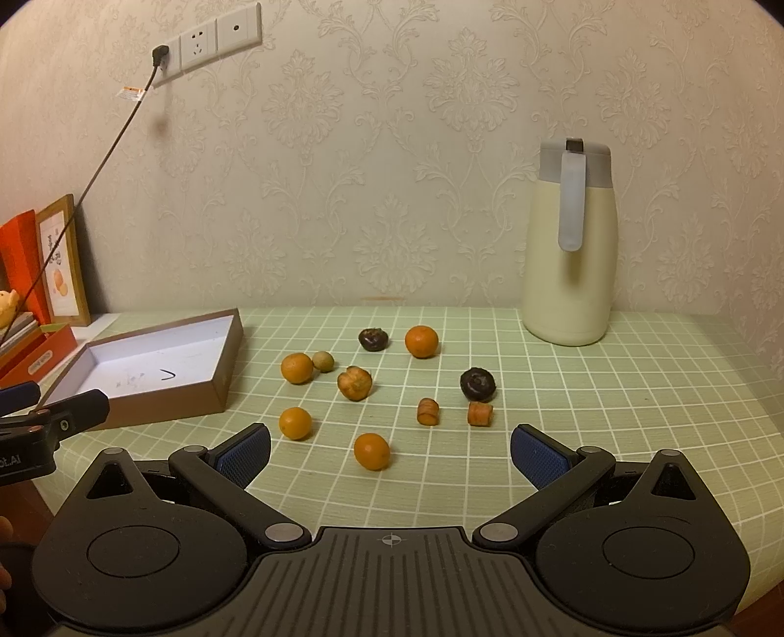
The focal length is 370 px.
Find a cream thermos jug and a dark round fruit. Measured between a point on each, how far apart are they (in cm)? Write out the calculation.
Cream thermos jug: at (573, 220), depth ≈ 35.1 cm
Dark round fruit: at (477, 383), depth ≈ 38.5 cm
Difference in the image plane ≈ 20.7 cm
Depth difference = 38.5 − 35.1 = 3.4 cm
Distance = √(difference in the image plane² + depth difference²) = √(20.7² + 3.4²) = 21.0 cm
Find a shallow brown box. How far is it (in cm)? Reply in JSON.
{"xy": [172, 370], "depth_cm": 49.7}
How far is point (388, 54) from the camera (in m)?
0.44
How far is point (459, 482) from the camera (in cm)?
30.2
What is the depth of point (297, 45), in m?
0.44
